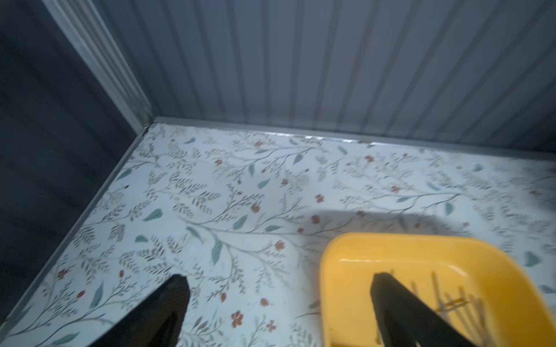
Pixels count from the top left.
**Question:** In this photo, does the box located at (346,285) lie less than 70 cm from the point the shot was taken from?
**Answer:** yes

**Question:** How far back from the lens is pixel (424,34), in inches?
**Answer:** 12 in

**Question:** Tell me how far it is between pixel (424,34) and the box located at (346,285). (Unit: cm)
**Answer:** 38 cm

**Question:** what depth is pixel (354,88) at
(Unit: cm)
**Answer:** 39 cm

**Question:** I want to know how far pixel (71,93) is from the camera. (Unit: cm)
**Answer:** 35 cm

